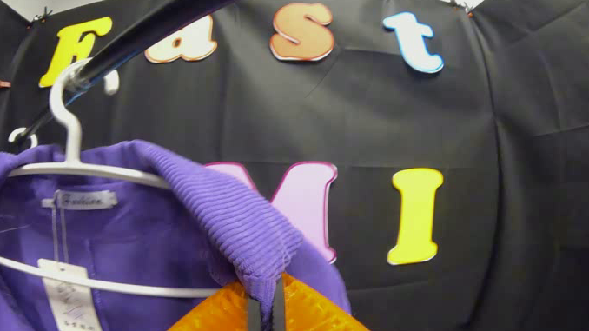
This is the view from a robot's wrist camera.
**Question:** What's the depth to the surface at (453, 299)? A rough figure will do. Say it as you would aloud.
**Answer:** Sixty-one centimetres.

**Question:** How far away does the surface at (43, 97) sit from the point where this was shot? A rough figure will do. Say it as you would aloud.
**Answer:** Sixty-three centimetres.

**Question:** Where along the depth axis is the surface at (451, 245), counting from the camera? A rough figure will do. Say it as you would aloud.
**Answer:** Sixty-four centimetres.

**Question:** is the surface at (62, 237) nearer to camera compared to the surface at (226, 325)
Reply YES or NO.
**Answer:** NO.

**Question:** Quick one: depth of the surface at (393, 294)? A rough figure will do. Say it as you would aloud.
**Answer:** Sixty centimetres.

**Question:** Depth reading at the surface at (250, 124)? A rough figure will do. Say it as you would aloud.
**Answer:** Sixty-eight centimetres.

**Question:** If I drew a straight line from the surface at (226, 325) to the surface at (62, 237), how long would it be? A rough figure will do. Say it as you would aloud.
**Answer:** Seventeen centimetres.

